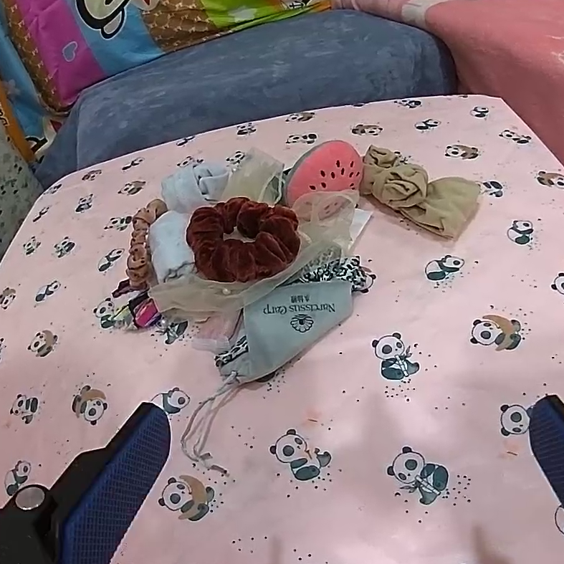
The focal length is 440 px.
If a person has spotted the beige cloth knot, is looking rightward in the picture the right advice for finding the grey drawstring pouch? -> No.
To remove the beige cloth knot from the shot by discarding one half, left or right, which half goes? -> Right.
